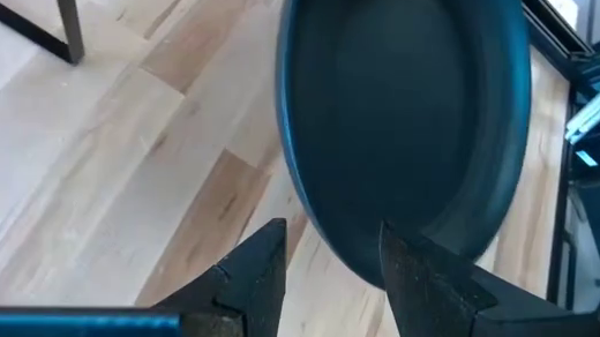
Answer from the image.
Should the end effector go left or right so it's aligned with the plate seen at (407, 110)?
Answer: Right
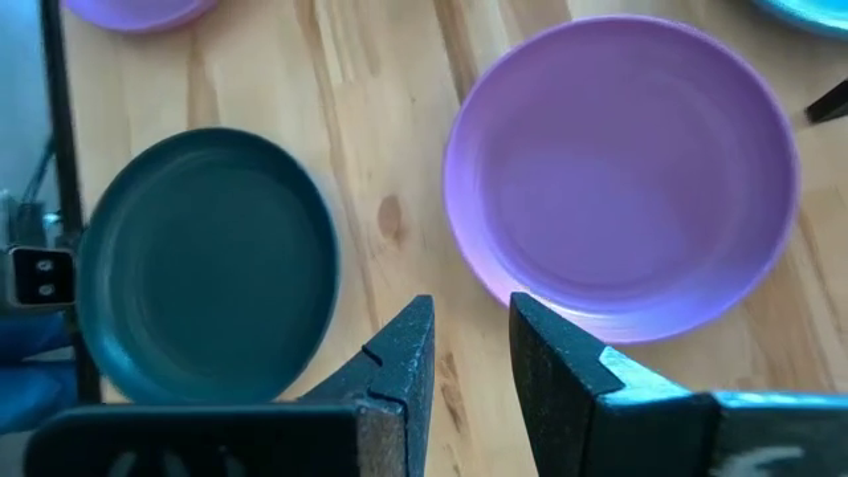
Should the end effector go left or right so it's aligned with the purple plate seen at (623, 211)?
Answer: Right
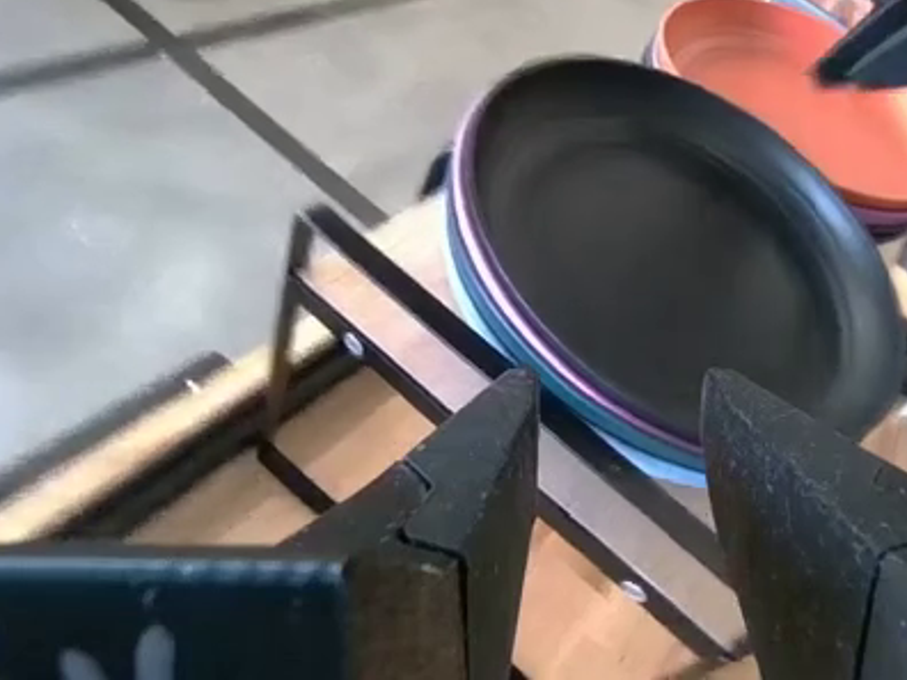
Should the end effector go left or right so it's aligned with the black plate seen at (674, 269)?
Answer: Right
